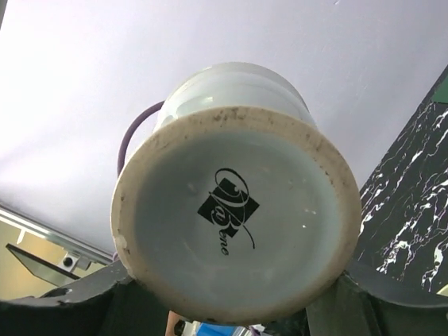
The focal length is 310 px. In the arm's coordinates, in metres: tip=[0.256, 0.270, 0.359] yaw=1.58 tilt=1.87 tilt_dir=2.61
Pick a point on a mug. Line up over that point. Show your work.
Mug: at (236, 212)
Spot straight below the gripper: right of the picture
Gap right in the picture ≈ 0.026 m (as if seen from straight overhead; perspective puts the point's pixel left of the landing spot)
Gap up in the picture ≈ -0.057 m
Picture right, in the arm's axes = (cos(yaw), sin(yaw)) = (cos(1.58), sin(1.58)) = (-0.009, 1.000)
Picture up, in the arm's axes = (-sin(yaw), cos(yaw)) = (-1.000, -0.009)
Move = gap right · picture right + gap up · picture up = 0.026 · (-0.009, 1.000) + (-0.057) · (-1.000, -0.009) = (0.057, 0.027) m
New position = tip + move = (0.256, 0.270) + (0.057, 0.027) = (0.313, 0.297) m
Distance to move = √(0.057² + 0.027²) = 0.063 m
Already lined up (within 0.02 m)? 0.063 ≥ 0.02, so no
